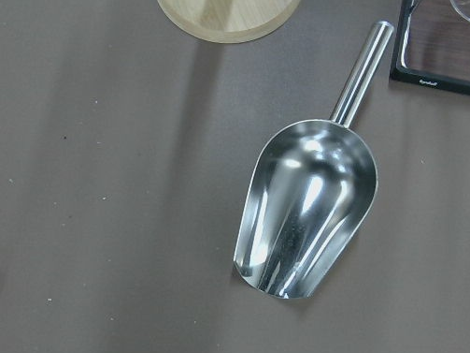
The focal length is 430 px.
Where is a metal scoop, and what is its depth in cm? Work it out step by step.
Pixel: (312, 187)
Endpoints: (271, 294), (375, 23)
Apparent size = sqrt((375 - 271)^2 + (294 - 23)^2) = 290 px
True size: about 23.9 cm
Depth = focal length * true size / apparent size = 430 * 23.9 / 290 = 35.4 cm
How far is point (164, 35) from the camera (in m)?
0.413
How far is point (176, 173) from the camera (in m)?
0.385
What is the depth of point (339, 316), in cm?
36.1
